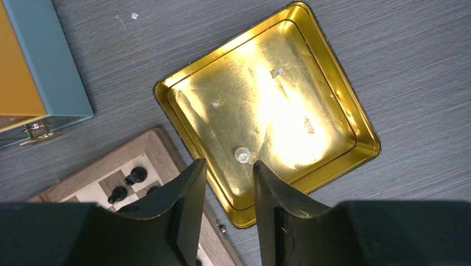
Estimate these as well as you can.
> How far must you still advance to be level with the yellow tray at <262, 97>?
13.1 centimetres
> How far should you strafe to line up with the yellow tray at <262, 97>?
Right 3.8 centimetres
